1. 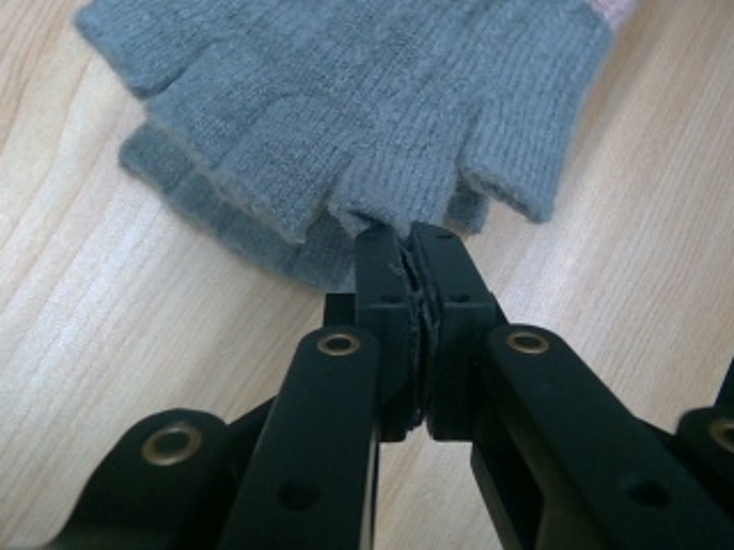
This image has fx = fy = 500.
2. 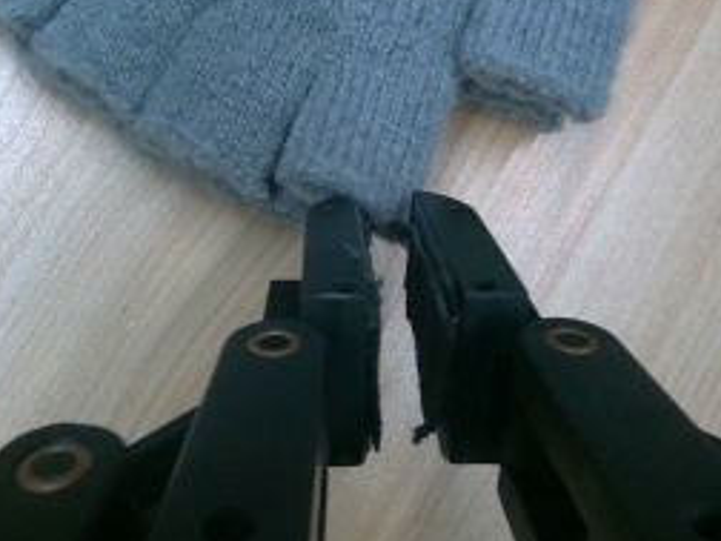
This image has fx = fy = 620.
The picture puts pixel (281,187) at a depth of 0.110 m.
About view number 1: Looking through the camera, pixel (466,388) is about 0.087 m away.
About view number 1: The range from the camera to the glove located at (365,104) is 0.129 m.
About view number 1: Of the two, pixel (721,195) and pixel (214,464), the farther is pixel (721,195).
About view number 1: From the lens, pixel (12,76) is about 0.165 m away.
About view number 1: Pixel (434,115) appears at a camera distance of 0.128 m.
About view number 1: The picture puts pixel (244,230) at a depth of 0.156 m.
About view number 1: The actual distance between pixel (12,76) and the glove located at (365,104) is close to 0.126 m.
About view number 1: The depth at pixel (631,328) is 0.170 m.
